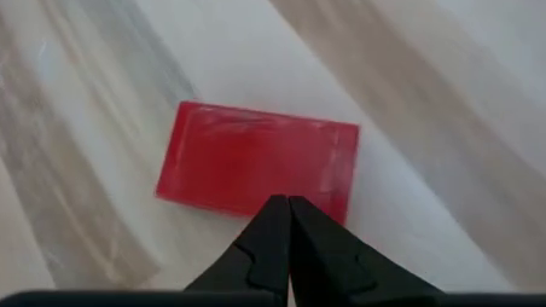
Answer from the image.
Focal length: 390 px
point (218, 113) distance from point (535, 163) (m) ... 0.100
point (193, 219) z-depth (m) ... 0.144
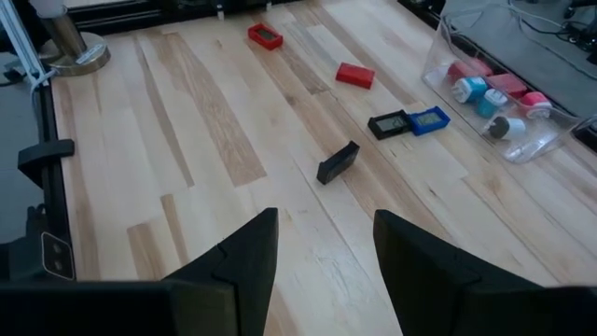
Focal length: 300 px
point (20, 235) distance from point (20, 161) (m) ... 0.103
point (20, 235) z-depth (m) ... 0.330
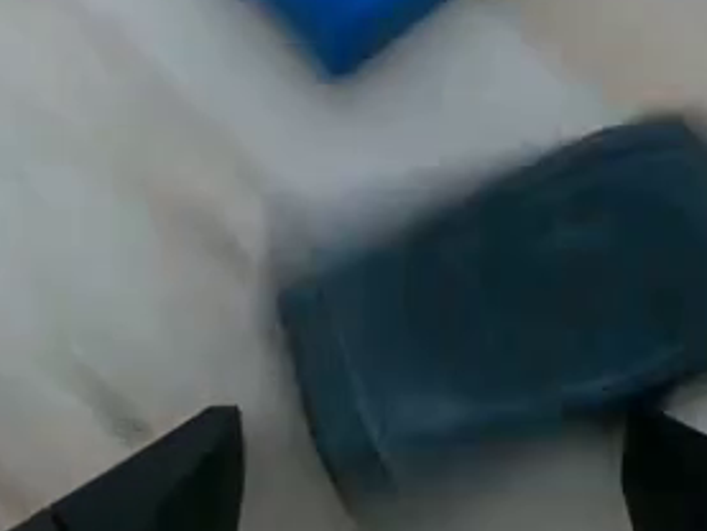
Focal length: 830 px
point (57, 111) distance from point (284, 328) (m) ... 0.046
point (159, 105) z-depth (m) ... 0.120
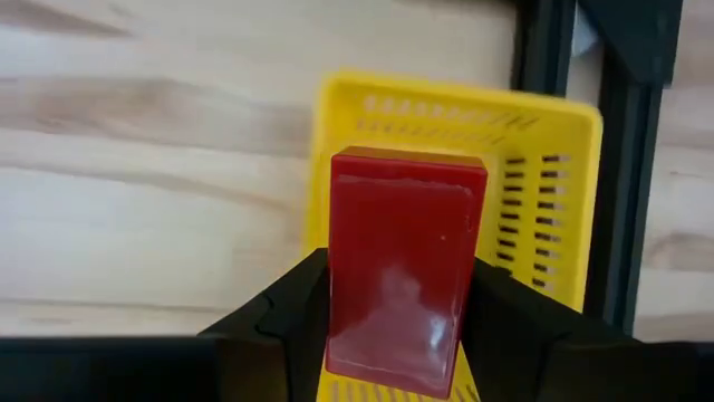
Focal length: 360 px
point (164, 87) distance from point (61, 165) (m) ... 0.061
point (484, 170) z-depth (m) ... 0.078
